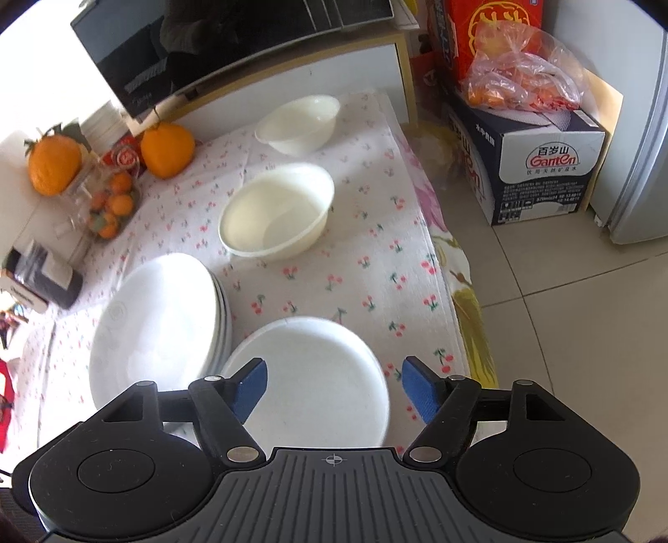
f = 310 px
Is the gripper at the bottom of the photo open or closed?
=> It is open.
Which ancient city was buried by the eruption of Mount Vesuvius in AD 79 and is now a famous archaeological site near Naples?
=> Pompeii.
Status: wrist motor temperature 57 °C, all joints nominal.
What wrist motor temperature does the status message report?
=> 57 °C
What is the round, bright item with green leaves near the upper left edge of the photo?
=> An orange fruit.
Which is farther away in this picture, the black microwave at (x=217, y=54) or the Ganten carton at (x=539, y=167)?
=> The Ganten carton
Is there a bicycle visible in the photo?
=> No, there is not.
